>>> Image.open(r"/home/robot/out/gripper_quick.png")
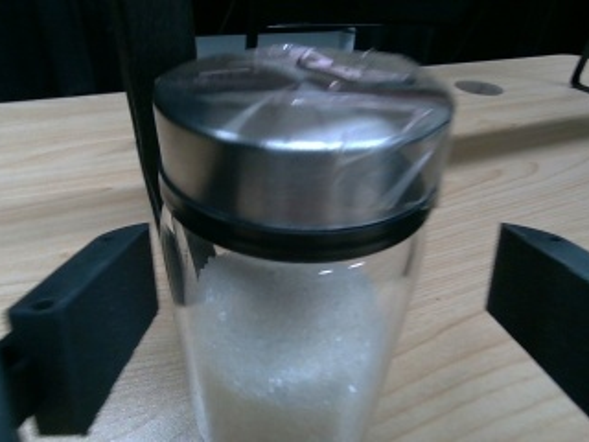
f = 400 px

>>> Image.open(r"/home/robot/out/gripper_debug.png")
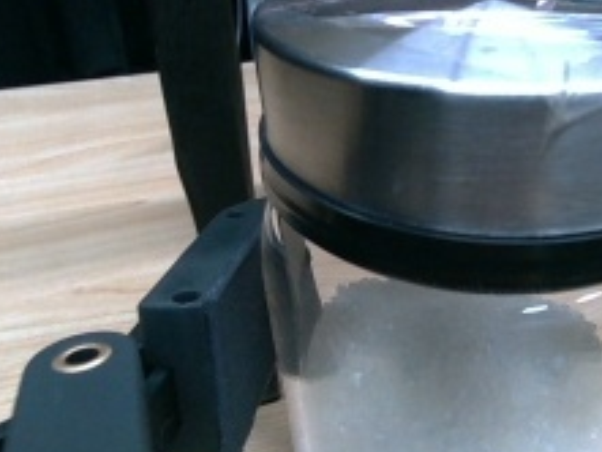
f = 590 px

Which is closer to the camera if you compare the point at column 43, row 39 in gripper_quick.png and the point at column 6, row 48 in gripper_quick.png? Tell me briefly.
Should be the point at column 6, row 48 in gripper_quick.png.

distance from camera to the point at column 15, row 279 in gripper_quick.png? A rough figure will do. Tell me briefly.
Depth: 21cm.

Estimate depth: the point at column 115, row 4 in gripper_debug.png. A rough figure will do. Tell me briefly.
Roughly 182cm.

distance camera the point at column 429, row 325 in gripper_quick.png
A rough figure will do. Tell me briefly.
Somewhere near 20cm.

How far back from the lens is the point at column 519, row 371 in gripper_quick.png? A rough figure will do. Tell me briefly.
Estimated at 18cm.

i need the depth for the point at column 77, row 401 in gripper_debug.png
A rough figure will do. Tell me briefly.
About 7cm.

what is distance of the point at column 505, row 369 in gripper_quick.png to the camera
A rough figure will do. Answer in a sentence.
It's about 18cm away.

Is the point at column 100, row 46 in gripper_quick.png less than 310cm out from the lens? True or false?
true

